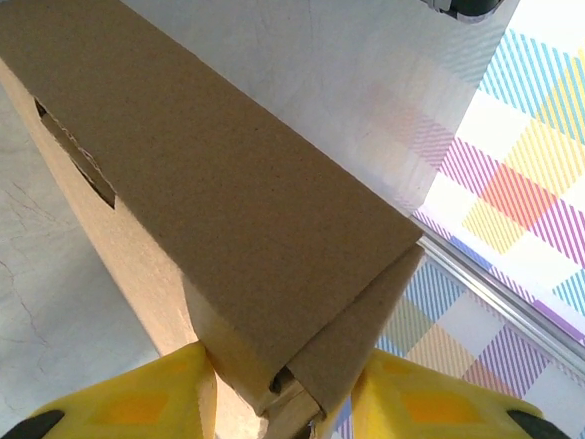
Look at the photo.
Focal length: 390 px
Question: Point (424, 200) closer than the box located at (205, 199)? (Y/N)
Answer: N

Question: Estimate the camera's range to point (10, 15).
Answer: around 0.113 meters

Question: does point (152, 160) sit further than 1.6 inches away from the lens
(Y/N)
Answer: Y

